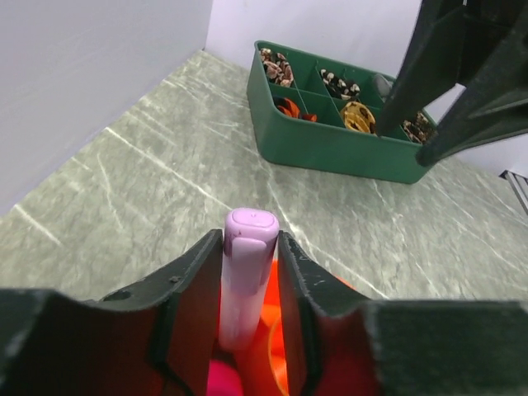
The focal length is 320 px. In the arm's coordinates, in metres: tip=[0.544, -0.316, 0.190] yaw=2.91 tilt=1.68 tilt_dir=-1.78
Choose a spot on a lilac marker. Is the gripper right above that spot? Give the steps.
Lilac marker: at (250, 227)
Where the gripper would land: (250, 238)
Error right in the image ≈ -0.002 m
Error up in the image ≈ -0.003 m
Image right, in the arm's axes = (cos(yaw), sin(yaw)) = (cos(2.91), sin(2.91)) = (-0.973, 0.230)
Image up, in the arm's axes = (-sin(yaw), cos(yaw)) = (-0.230, -0.973)
Move = error right · image right + error up · image up = -0.002 · (-0.973, 0.230) + (-0.003) · (-0.230, -0.973) = (0.003, 0.002) m
Target = tip + move = (0.544, -0.316) + (0.003, 0.002) = (0.547, -0.314) m
Length of the move = √(0.003² + 0.002²) = 0.004 m
Lined up (within 0.02 m)? 0.004 < 0.02, so yes
